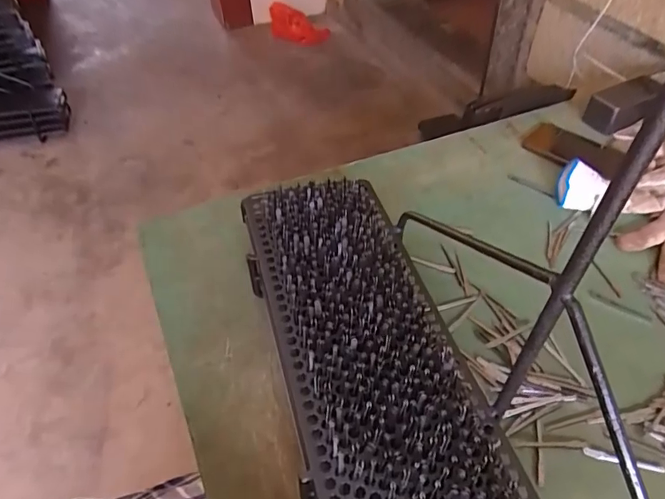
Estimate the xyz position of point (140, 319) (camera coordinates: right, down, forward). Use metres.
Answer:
(-0.472, 0.172, 1.224)

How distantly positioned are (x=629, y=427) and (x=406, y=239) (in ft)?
0.97

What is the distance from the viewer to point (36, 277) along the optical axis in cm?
142.9

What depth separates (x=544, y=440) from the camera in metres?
0.41

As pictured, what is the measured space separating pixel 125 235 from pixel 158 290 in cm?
97.6

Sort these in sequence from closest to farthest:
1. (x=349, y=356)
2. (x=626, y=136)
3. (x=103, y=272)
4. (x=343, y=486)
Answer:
1. (x=343, y=486)
2. (x=349, y=356)
3. (x=626, y=136)
4. (x=103, y=272)

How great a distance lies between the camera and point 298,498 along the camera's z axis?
380mm

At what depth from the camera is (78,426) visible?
106.3 cm

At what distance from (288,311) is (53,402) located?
3.203 ft

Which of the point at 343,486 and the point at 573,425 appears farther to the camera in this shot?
the point at 573,425

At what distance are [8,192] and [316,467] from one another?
174.7cm

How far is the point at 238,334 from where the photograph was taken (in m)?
0.50

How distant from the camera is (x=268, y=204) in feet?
1.71

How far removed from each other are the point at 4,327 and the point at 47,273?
183mm

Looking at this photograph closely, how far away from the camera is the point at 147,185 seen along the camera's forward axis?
1667mm

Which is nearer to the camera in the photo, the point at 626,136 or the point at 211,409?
the point at 211,409

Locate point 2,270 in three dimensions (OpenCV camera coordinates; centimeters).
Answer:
(-95.6, 6.1, 147.4)

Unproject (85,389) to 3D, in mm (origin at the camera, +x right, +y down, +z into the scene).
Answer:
(-561, 319, 1140)

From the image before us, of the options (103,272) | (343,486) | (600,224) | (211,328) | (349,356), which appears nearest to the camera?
(600,224)

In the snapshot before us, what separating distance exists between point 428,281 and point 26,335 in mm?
1143

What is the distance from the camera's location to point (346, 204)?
50.1cm

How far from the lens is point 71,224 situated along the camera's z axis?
5.016ft

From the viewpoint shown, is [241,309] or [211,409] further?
[241,309]
